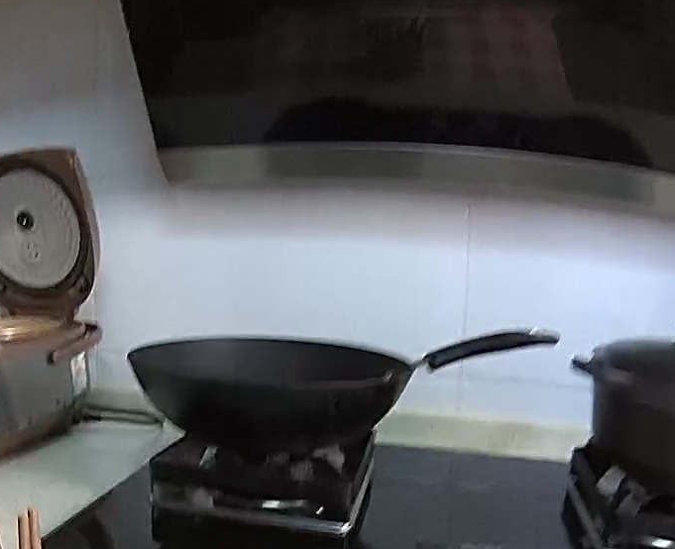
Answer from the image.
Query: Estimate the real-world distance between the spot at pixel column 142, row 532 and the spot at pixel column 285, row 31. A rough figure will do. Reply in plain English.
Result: About 61 centimetres apart.
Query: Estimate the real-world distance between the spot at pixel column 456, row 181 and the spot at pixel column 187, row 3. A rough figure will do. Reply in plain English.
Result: About 42 centimetres apart.
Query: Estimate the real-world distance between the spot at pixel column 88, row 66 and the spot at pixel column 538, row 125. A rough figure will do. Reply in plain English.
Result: About 74 centimetres apart.
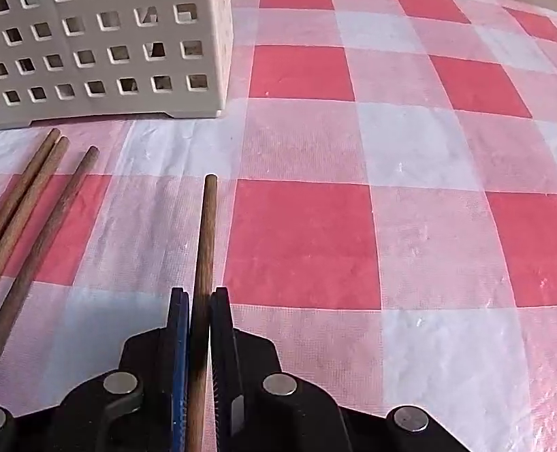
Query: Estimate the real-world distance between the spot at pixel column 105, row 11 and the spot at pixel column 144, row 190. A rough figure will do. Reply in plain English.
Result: About 8 centimetres apart.
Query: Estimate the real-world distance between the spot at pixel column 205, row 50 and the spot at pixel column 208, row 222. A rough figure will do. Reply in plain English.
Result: About 8 centimetres apart.
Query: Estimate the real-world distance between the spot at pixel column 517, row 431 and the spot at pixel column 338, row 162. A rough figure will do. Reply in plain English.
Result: About 13 centimetres apart.
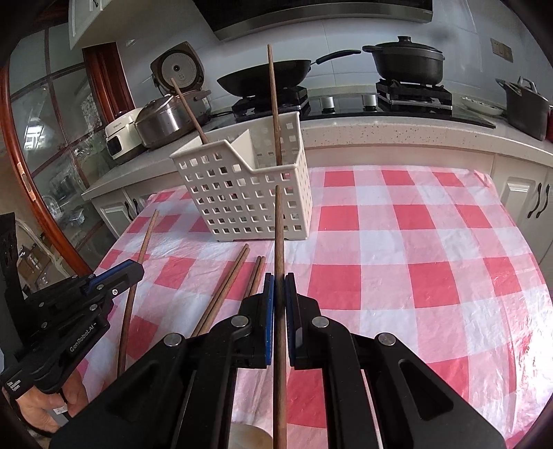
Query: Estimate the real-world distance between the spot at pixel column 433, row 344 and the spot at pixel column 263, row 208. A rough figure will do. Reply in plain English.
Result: About 24 centimetres apart.
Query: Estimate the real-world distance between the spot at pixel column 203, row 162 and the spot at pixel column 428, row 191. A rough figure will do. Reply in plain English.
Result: About 35 centimetres apart.
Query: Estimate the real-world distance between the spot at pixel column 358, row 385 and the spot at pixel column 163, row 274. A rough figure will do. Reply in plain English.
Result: About 32 centimetres apart.
